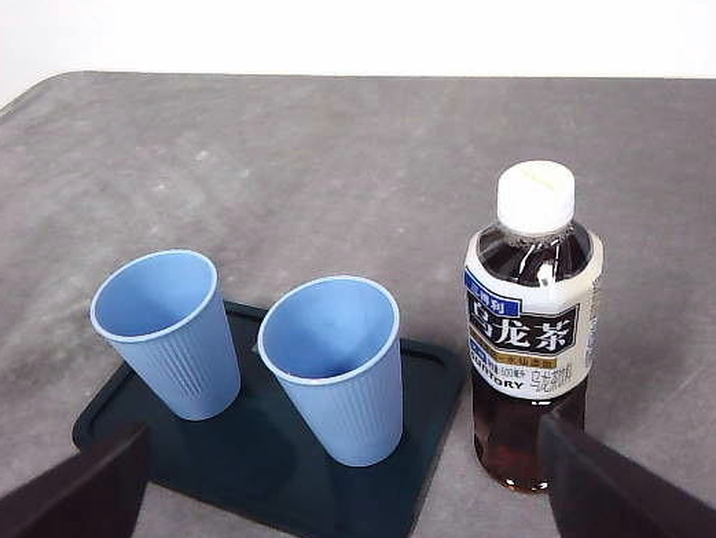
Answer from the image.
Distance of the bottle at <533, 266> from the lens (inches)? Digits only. 10.4
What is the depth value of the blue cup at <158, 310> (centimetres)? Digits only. 44.3
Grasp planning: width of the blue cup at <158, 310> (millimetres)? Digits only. 74
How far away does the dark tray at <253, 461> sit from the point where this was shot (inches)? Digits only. 16.5
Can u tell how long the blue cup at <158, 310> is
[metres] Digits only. 0.121
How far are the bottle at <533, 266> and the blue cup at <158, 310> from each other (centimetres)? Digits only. 28.0
